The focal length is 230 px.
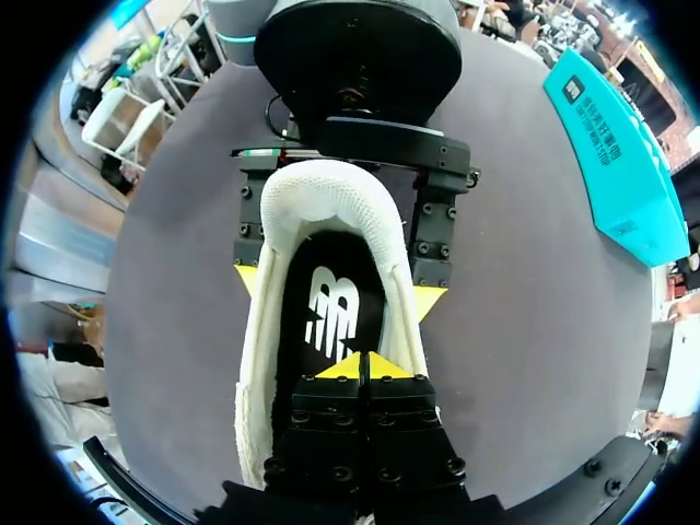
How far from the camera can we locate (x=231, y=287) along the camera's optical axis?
16.8cm

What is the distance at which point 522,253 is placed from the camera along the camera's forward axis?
18.1 centimetres

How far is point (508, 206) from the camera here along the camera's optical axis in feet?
0.62

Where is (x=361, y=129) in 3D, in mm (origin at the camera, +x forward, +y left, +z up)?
(91, 2, 64)

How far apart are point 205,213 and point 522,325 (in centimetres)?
31.5

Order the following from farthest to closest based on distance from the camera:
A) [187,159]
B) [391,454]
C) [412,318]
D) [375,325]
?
[187,159] → [375,325] → [412,318] → [391,454]

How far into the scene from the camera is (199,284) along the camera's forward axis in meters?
0.17

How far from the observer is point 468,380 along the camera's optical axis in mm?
159

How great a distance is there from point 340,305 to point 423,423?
8.2 centimetres

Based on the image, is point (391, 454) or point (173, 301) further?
point (173, 301)

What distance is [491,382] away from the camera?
0.520 feet

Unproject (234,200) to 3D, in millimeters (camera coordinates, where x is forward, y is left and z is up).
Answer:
(183, 122, 64)

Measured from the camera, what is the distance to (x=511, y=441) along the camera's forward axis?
145 mm

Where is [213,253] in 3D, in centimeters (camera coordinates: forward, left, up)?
(17.3, 13.5, 1.4)

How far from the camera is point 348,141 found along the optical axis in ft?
0.31

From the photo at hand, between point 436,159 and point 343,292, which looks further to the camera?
point 343,292

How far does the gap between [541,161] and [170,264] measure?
444mm

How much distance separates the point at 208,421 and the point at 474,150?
0.38m

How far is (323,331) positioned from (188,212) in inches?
7.49

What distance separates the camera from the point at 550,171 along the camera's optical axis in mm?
205

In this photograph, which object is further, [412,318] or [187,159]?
[187,159]

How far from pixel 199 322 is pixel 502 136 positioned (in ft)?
1.24

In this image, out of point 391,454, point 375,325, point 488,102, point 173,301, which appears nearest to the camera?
point 391,454
